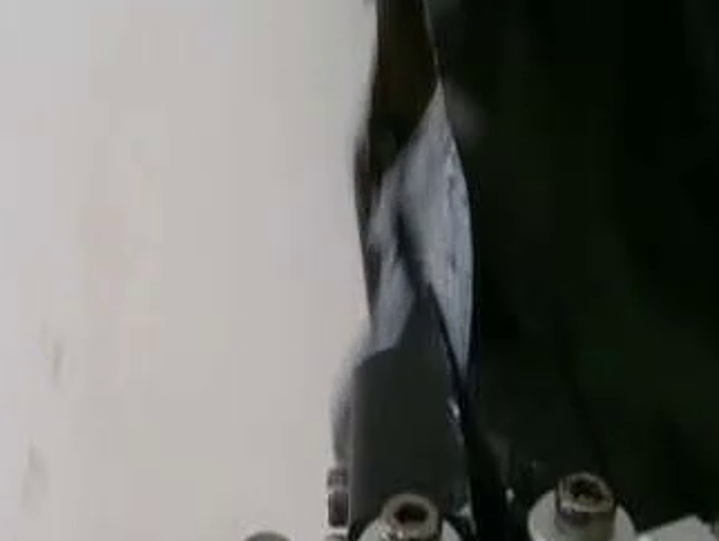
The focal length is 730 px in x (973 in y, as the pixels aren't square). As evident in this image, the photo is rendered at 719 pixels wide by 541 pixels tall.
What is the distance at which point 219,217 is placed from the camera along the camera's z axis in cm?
37.9

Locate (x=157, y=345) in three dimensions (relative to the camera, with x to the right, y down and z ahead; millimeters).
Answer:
(-120, 34, 433)

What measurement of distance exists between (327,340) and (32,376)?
247 mm

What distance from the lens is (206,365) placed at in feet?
1.377

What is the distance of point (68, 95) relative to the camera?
39.7cm

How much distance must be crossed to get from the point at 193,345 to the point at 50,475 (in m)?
0.192

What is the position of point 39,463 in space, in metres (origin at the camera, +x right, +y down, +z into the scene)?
(-0.236, 0.107, 0.534)

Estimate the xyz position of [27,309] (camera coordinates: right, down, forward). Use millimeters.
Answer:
(-217, 20, 478)

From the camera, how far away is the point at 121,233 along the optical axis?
415 mm

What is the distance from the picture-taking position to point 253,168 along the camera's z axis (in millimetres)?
359

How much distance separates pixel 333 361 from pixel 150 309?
0.396ft

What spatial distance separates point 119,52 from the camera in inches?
14.67

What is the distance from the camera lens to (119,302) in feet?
1.428

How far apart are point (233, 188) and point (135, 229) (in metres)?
0.075

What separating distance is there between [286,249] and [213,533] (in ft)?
0.593

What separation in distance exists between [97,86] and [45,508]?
0.936 ft

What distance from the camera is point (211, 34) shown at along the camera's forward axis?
0.344 m

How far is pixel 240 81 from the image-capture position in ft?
1.131
